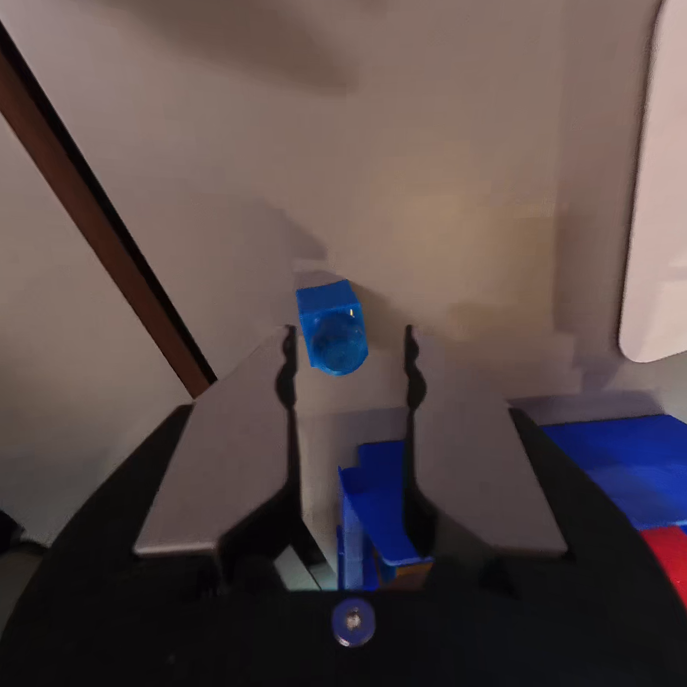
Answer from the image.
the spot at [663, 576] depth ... 5 centimeters
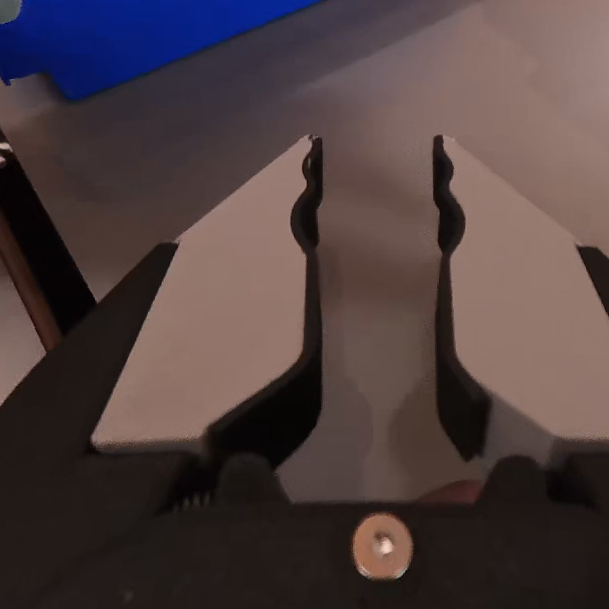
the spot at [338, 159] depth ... 23 centimeters
